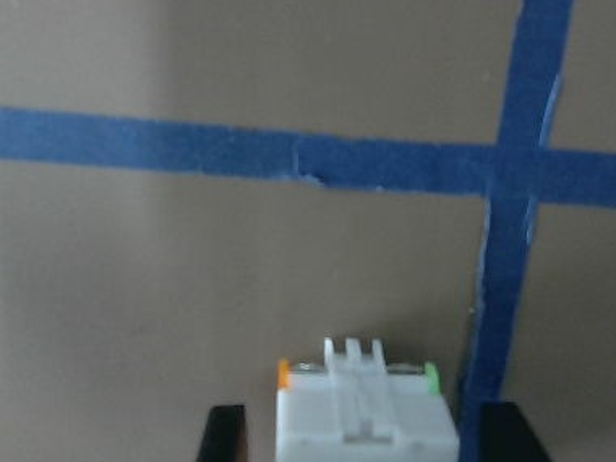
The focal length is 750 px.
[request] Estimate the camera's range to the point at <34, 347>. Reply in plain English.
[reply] Maybe 15.3 cm.
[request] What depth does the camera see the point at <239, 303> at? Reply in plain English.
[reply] Roughly 15.2 cm.
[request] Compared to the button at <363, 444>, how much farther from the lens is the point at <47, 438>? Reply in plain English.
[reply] The point at <47, 438> sits 3.8 cm further back.
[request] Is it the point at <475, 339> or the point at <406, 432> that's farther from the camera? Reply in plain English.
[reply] the point at <475, 339>
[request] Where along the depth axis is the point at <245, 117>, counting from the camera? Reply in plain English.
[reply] Estimated at 13.9 cm.
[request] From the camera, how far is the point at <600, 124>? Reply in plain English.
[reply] I'd estimate 14.1 cm.
